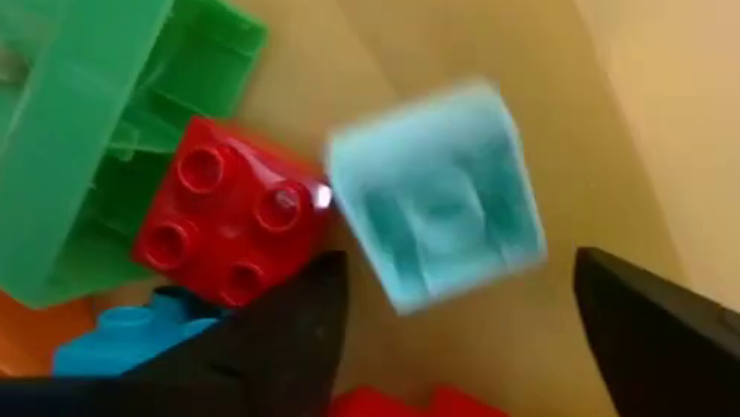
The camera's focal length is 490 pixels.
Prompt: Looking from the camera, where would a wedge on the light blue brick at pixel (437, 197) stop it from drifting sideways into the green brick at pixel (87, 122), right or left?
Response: left

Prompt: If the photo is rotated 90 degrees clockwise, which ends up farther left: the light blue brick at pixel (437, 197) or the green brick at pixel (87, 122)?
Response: the light blue brick

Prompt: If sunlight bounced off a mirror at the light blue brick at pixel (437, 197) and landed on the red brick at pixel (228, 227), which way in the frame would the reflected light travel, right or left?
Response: left

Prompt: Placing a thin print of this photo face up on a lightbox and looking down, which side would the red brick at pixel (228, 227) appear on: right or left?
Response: left

